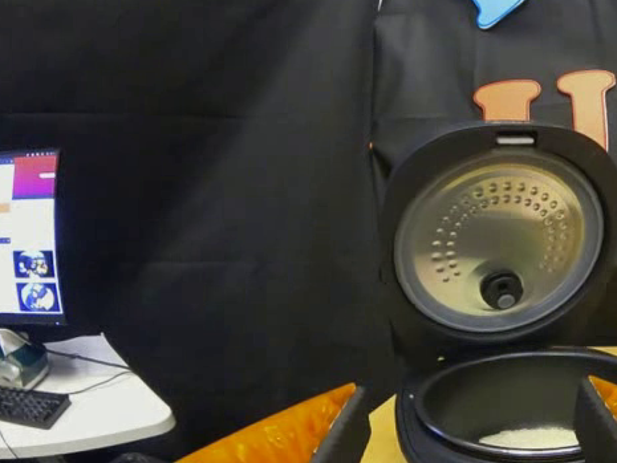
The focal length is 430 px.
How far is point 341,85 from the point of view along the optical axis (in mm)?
935

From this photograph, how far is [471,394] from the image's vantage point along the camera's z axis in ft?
1.120

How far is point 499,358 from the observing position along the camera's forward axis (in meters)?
0.347

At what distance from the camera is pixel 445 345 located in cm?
36.2

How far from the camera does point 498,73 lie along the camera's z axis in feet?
2.517

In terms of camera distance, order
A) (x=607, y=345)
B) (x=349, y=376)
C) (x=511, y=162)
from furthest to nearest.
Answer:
(x=349, y=376)
(x=607, y=345)
(x=511, y=162)

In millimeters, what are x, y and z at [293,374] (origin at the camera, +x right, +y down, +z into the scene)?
(-54, 360, 917)

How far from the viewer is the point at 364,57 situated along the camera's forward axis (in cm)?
95.1

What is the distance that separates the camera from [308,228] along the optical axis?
36.30 inches

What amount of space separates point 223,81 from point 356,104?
0.318 m

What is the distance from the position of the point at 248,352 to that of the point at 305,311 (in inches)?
6.52

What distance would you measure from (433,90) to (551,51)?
28.0cm

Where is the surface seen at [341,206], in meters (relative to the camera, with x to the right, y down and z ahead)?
(0.074, -0.063, 0.946)

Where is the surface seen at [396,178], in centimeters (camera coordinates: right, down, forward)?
(6.3, -4.4, 30.2)

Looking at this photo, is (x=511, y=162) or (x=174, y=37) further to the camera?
(x=174, y=37)

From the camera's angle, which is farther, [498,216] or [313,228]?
[313,228]

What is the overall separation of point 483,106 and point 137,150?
72.0cm

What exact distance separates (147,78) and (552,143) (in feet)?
2.556

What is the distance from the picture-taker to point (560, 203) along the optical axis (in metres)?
0.299

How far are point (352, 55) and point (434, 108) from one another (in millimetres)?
263

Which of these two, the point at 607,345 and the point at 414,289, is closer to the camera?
the point at 414,289

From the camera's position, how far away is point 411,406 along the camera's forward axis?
0.281 metres

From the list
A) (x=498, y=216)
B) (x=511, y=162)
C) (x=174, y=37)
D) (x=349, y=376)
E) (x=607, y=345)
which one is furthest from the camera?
(x=349, y=376)
